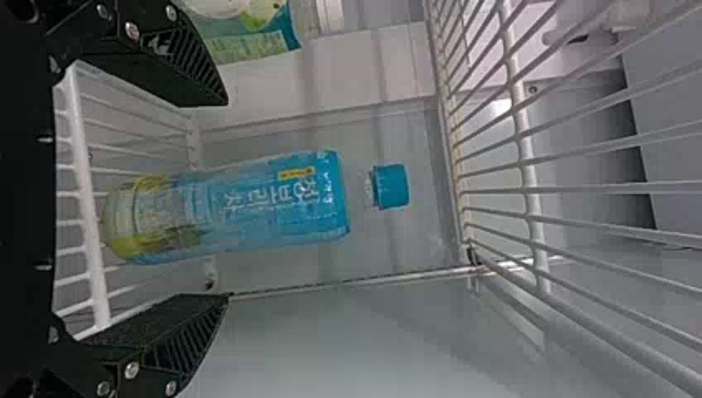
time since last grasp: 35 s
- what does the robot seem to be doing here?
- reaching for a drink
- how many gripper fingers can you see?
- there are two gripper fingers in view.
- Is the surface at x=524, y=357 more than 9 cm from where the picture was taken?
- yes
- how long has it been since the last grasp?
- 35 seconds
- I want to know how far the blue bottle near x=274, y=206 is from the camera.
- 23.3 cm
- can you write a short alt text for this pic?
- a black gripper reaches toward a bottle with a blue label between white wire racks.
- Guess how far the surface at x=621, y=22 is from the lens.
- 34.4 cm
